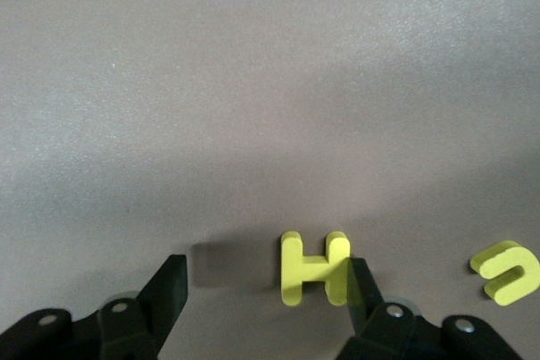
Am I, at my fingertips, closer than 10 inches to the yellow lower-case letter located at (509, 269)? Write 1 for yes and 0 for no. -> 1
